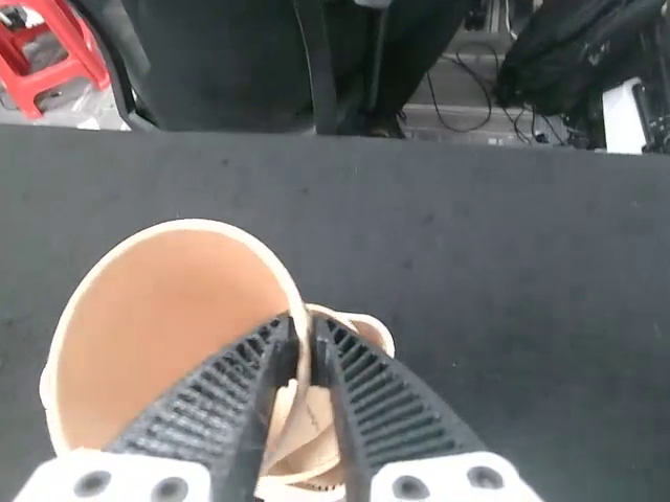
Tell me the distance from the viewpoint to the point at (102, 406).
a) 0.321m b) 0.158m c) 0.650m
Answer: b)
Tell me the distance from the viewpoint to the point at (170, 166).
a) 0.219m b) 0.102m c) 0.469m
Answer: c)
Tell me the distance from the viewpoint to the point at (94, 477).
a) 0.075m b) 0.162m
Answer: a)
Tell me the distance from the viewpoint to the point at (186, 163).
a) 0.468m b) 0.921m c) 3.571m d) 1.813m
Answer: a)
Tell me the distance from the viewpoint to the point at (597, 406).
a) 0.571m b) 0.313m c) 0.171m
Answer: b)
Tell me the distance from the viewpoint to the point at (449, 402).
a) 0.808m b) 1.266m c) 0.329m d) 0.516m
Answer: c)
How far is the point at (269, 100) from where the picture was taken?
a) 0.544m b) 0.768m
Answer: b)
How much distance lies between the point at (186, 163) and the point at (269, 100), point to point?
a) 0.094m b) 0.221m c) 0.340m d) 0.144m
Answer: c)
